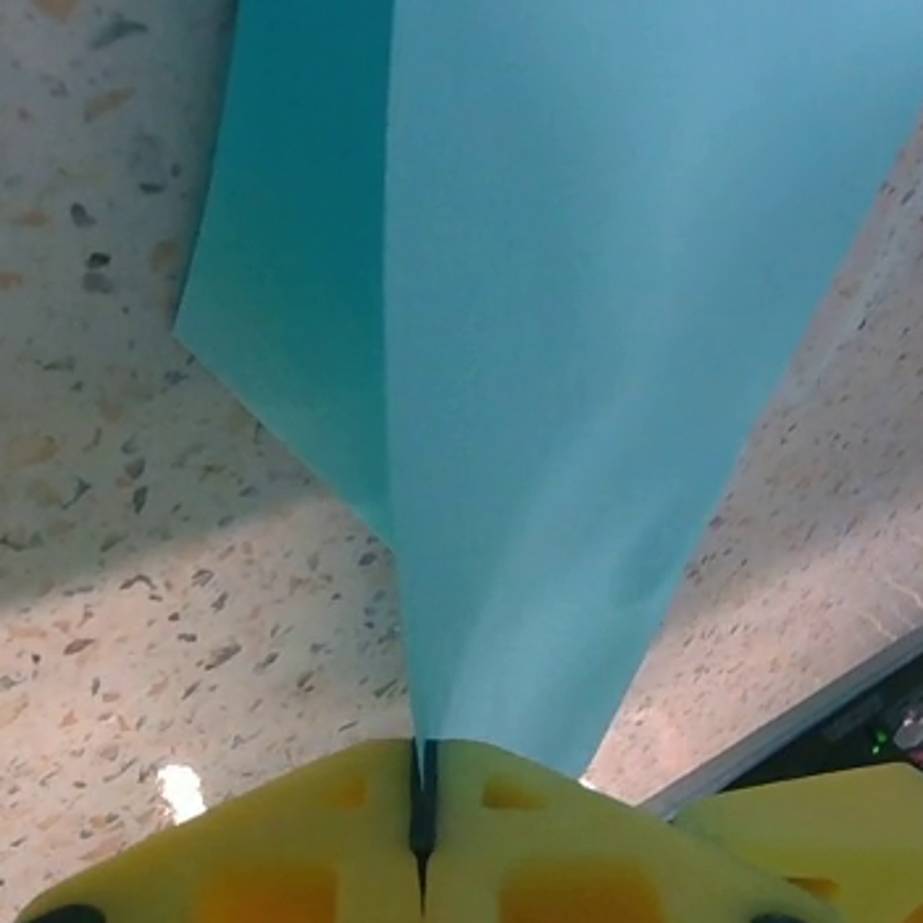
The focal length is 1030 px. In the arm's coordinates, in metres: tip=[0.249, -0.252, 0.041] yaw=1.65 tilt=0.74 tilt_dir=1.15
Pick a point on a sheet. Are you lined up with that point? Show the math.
Sheet: pixel (621, 185)
Going straight down, the gripper lands at: (241, 570)
Offset right in the image: about 0.043 m
Offset up in the image: about 0.036 m
Image right, in the arm's axes = (cos(yaw), sin(yaw)) = (cos(1.65), sin(1.65)) = (-0.079, 0.997)
Image up, in the arm's axes = (-sin(yaw), cos(yaw)) = (-0.997, -0.079)
Move = offset right * image right + offset up * image up = 0.043 * (-0.079, 0.997) + 0.036 * (-0.997, -0.079) = (-0.039, 0.040) m
Goal = tip + move = (0.249, -0.252) + (-0.039, 0.040) = (0.210, -0.212) m
Length of the move = sqrt((-0.039)^2 + 0.040^2) = 0.056 m
Lined up (within 0.02 m)? 0.056 >= 0.02, so no
